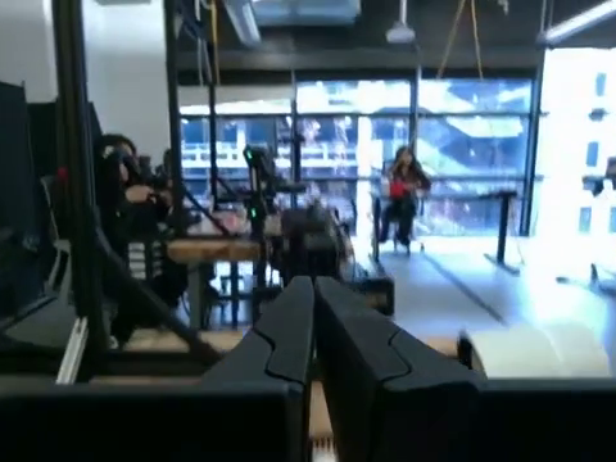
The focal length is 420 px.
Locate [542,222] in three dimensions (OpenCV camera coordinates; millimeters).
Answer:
(2388, -87, 4417)

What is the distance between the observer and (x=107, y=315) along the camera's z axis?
70.6 centimetres

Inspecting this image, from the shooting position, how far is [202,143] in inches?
146.83

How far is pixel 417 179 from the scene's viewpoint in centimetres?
414.9

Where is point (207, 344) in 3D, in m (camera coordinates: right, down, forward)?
(-0.174, 0.195, 0.710)

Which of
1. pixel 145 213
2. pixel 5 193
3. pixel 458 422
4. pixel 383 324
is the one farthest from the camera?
pixel 5 193

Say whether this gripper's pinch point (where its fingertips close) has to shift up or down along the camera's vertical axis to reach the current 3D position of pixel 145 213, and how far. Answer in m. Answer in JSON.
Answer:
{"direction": "up", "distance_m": 0.097}

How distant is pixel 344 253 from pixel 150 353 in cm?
42.9

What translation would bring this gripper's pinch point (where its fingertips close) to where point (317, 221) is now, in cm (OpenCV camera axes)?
(0.9, -3.1, 47.5)

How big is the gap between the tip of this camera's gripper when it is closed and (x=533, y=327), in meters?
0.54

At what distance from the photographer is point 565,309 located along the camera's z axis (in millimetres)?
3094

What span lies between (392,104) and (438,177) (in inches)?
34.91

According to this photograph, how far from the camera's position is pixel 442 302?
3.19m

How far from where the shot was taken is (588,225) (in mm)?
4410

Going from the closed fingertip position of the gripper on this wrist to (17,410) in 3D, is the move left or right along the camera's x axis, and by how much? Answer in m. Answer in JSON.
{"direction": "left", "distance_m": 0.028}

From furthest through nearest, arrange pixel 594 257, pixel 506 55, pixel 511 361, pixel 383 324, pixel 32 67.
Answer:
1. pixel 506 55
2. pixel 594 257
3. pixel 32 67
4. pixel 511 361
5. pixel 383 324

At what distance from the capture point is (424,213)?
440.3 cm

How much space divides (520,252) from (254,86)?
3.20 meters

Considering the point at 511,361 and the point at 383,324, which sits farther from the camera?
the point at 511,361

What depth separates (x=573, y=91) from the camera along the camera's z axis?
166.38 inches

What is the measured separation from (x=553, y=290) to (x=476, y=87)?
207.1 centimetres

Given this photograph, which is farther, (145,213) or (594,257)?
(594,257)

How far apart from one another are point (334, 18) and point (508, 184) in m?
2.41

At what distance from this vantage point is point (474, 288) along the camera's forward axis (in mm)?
3519

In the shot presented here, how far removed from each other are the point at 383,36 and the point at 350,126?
909mm

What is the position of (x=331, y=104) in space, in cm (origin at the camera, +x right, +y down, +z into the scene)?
(23.7, -129.4, 429.4)

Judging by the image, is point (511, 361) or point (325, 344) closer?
point (325, 344)
